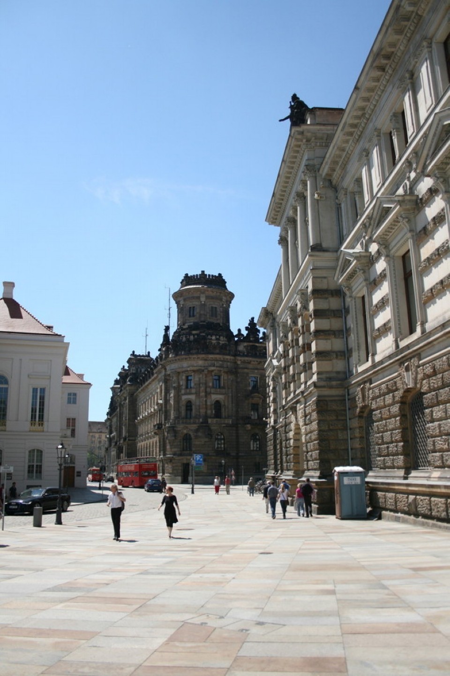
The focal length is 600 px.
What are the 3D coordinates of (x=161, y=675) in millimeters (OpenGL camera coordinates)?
(-559, -2991, -5320)

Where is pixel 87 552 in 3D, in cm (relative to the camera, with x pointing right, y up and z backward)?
(-339, -531, -1484)

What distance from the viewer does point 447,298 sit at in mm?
15484

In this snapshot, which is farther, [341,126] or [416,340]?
[341,126]

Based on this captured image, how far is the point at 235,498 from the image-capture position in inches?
1807

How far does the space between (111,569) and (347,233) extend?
694 inches

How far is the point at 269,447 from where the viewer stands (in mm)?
42062

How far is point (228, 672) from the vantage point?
5379 mm

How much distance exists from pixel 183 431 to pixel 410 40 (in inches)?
2605

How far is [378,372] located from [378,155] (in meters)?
7.66

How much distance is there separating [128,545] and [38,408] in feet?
94.4

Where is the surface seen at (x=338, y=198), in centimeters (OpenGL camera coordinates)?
(501, 617, -2644)

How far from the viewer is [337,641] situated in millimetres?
6203

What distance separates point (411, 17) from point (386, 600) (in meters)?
16.1

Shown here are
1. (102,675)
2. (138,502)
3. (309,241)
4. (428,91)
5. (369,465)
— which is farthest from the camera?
(138,502)

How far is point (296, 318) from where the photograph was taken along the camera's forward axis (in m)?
30.0

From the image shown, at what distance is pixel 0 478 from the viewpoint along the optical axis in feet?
133

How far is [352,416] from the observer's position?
941 inches

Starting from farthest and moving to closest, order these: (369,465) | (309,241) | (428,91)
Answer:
(309,241) > (369,465) > (428,91)

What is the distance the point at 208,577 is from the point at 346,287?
1597 cm

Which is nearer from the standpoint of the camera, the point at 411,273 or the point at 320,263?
the point at 411,273

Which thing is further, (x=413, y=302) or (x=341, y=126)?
(x=341, y=126)

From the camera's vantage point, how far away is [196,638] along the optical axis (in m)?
6.48
